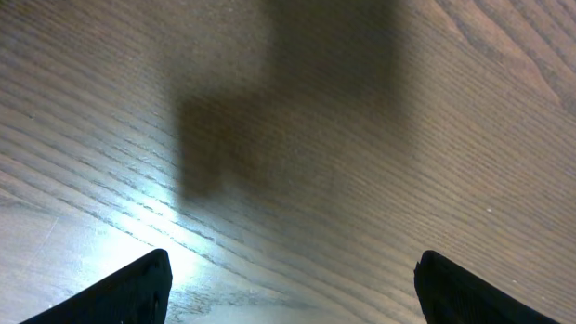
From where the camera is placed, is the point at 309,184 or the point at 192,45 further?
the point at 309,184

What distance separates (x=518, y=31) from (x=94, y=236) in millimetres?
272

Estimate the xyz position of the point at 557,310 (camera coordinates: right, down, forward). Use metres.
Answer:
(0.200, 0.110, 0.220)

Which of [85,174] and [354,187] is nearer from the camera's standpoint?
[85,174]

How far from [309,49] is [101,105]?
107 mm

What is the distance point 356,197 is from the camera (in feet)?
0.577

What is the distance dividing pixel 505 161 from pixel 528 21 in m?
0.089

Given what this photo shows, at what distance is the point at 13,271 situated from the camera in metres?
0.145

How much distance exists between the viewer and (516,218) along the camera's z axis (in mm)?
201

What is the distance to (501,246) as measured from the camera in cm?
20.2

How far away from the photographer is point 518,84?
190 millimetres

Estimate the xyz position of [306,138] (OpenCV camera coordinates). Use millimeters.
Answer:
(10, -13, 166)

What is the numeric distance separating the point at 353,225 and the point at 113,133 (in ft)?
0.449

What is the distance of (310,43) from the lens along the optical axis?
6.31 inches

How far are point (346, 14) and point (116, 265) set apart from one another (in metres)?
0.179

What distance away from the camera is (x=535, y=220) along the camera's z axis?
0.673 feet

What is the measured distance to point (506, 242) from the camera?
20.2cm

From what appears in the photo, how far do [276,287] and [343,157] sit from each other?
0.274 feet

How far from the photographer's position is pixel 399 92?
17.4 cm

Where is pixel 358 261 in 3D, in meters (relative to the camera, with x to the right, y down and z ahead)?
(0.042, 0.060, 0.181)

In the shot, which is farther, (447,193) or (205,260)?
(447,193)
